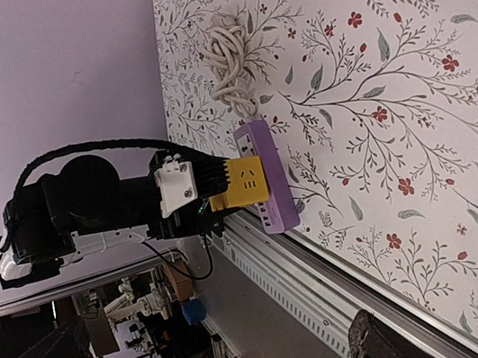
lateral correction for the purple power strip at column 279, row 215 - Right.
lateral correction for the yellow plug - Right.
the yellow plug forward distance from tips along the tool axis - 28 cm.
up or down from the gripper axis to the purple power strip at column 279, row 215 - Down.
